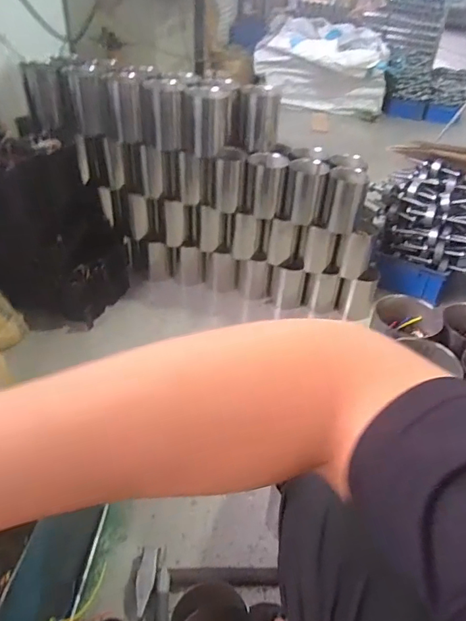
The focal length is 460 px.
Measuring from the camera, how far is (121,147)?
1.428m

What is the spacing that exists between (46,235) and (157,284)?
1.324ft

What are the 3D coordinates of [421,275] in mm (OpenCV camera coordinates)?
(674, -124, 1584)

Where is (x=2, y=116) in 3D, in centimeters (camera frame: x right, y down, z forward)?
(-84.5, -71.4, 180.9)

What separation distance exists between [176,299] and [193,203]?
31.6cm

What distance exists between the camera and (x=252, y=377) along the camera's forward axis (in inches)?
10.08

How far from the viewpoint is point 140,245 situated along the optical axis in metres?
1.586

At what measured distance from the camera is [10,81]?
5.939ft

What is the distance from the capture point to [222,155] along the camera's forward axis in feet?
4.423

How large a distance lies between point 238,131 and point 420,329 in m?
0.871

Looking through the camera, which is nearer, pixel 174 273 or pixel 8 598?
pixel 8 598

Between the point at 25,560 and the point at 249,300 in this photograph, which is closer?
the point at 25,560

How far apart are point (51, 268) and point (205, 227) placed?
18.66 inches

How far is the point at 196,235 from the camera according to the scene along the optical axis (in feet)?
5.032

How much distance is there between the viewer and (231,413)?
254 millimetres

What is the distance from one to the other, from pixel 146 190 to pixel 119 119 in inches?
8.22

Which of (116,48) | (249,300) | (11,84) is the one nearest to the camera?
(249,300)

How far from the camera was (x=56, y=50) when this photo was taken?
188.7cm

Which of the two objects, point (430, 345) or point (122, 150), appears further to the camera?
point (122, 150)

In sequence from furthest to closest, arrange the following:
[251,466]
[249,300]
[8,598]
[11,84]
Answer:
[11,84] → [249,300] → [8,598] → [251,466]

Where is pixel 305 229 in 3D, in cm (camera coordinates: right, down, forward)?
(22.7, -25.2, 141.9)

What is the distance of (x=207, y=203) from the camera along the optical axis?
4.752 feet

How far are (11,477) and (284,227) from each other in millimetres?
1272
